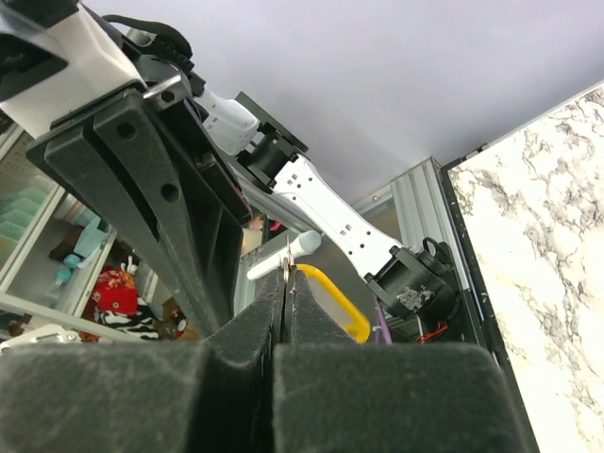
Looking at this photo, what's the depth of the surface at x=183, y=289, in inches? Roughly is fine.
Around 7in.
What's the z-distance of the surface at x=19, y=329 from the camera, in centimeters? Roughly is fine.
I'd estimate 183cm.
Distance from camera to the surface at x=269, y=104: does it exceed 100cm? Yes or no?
no
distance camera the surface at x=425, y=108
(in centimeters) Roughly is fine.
Somewhere near 62cm.
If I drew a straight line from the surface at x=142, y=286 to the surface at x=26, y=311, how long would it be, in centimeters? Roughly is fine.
Best guess: 53cm.
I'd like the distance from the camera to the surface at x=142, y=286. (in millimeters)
Somewhere near 2012mm.
